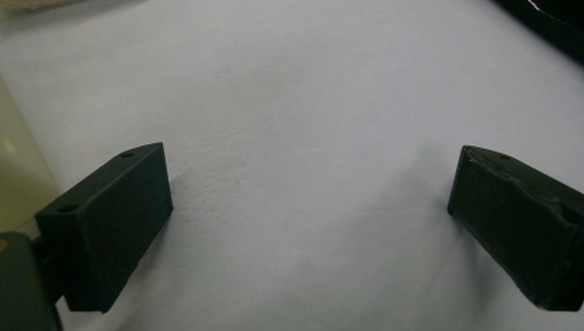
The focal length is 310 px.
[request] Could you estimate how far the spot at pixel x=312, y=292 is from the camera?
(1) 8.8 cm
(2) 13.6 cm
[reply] 1
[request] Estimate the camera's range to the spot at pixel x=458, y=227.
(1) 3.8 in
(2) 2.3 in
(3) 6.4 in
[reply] 1
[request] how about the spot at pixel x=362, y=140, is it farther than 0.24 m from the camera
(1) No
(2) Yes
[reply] 1
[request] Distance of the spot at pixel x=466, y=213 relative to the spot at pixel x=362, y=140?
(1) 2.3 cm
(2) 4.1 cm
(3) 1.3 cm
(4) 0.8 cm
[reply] 2
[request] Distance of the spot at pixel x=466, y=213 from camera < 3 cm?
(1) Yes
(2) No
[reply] 2
